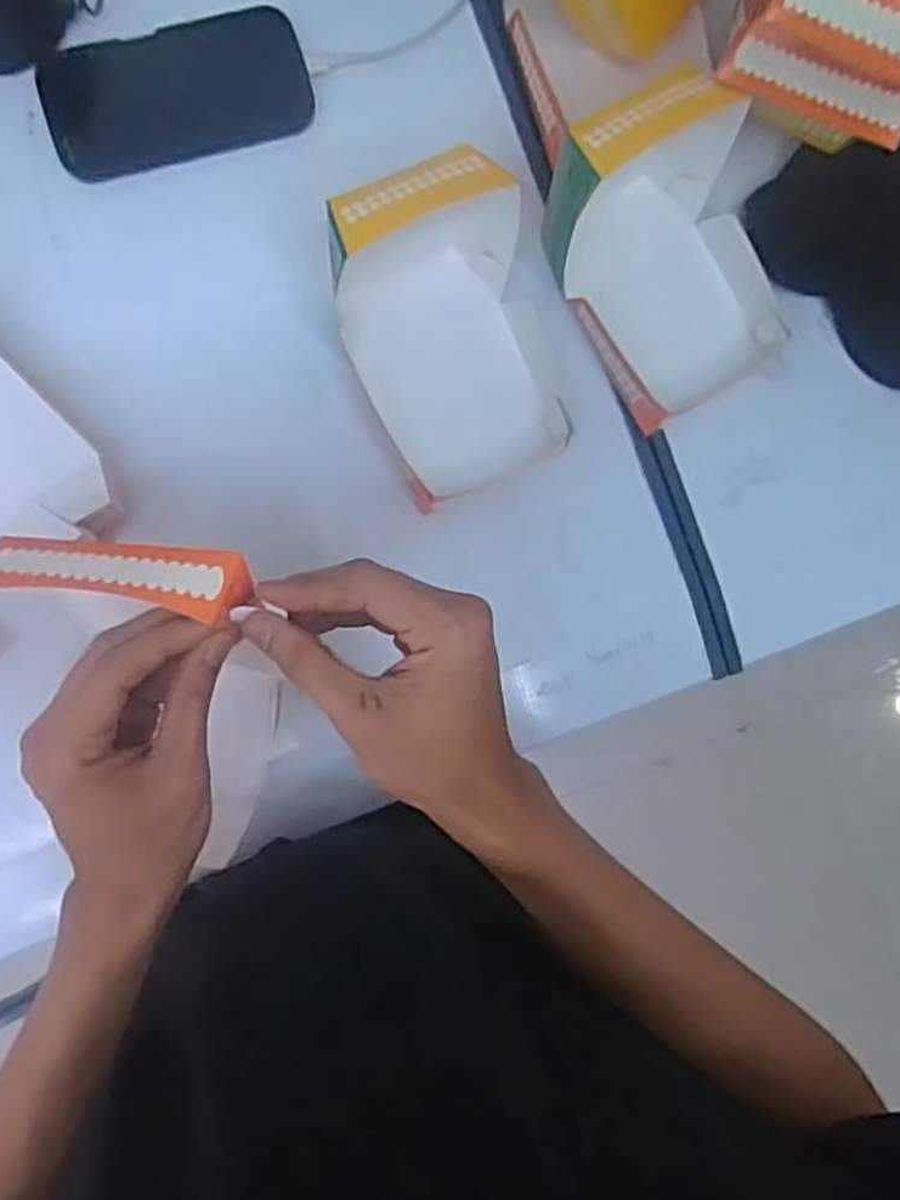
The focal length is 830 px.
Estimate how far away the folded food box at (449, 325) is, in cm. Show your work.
Endpoints: (412, 165), (479, 490)
Physical size ≈ 20.3 cm
Size in pixels = √((479 − 412)² + (490 − 165)²) = 332 px
Distance from the camera = focal length × physical size ÷ size in pixels = 830 × 20.3 ÷ 332 = 50.8 cm
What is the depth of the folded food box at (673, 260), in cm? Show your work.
Endpoints: (633, 95), (685, 413)
Physical size ≈ 20.2 cm
Size in pixels = √((685 − 633)² + (413 − 95)²) = 322 px
Distance from the camera = focal length × physical size ÷ size in pixels = 830 × 20.2 ÷ 322 = 52.1 cm
